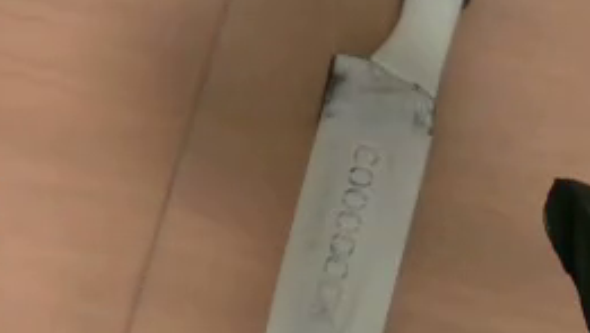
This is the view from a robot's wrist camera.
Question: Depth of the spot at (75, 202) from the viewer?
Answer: 11.0 inches.

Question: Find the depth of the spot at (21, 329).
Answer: 10.3 inches.

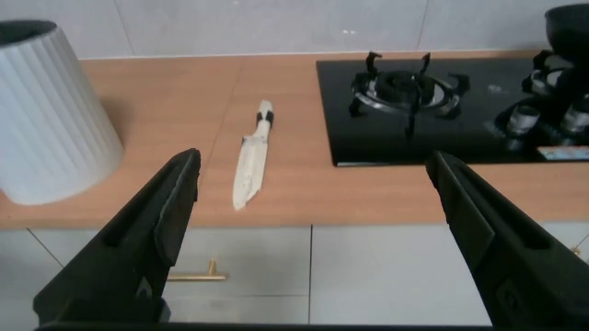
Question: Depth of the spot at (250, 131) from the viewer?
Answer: 19.0 inches.

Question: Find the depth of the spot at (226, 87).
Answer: 23.5 inches.

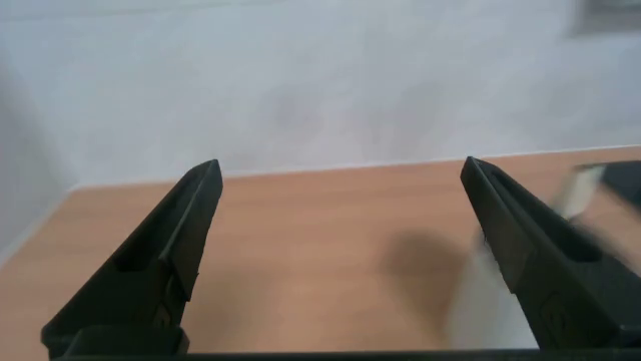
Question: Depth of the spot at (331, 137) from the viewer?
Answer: 32.7 inches.

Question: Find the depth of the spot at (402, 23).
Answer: 26.6 inches.

